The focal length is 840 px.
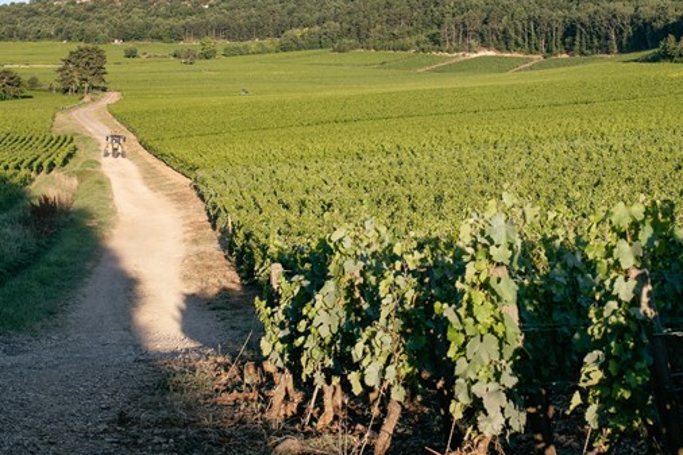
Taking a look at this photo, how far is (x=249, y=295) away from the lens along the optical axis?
18.7 m

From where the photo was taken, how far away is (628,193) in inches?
816

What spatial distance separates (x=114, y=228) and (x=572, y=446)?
22.2 m

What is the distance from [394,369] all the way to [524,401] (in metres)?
1.18

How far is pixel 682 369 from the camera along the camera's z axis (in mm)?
8046

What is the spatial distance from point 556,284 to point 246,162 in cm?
3082

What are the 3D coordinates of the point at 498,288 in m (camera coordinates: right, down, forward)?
(1.15, 0.44, 6.10)

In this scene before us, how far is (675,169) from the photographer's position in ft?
83.8

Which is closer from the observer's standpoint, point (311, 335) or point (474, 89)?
point (311, 335)

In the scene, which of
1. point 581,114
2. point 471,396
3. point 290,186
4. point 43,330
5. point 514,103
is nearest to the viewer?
point 471,396

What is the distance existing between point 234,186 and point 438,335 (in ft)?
72.6

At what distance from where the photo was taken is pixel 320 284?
959cm

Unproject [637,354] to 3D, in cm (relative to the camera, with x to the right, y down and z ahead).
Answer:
(204, 87, 569)

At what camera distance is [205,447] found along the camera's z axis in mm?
8242

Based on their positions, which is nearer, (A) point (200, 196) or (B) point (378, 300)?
(B) point (378, 300)

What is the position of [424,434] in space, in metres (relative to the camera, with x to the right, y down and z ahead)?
(0.79, 1.93, 8.01)

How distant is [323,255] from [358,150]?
30.3m

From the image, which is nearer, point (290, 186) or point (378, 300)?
point (378, 300)

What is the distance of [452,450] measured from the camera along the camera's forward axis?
718 centimetres

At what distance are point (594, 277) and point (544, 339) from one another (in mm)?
884

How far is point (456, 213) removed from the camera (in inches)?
792

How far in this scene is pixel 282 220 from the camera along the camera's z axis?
20.4 m

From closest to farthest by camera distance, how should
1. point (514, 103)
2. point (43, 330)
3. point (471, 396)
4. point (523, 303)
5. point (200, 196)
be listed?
1. point (471, 396)
2. point (523, 303)
3. point (43, 330)
4. point (200, 196)
5. point (514, 103)
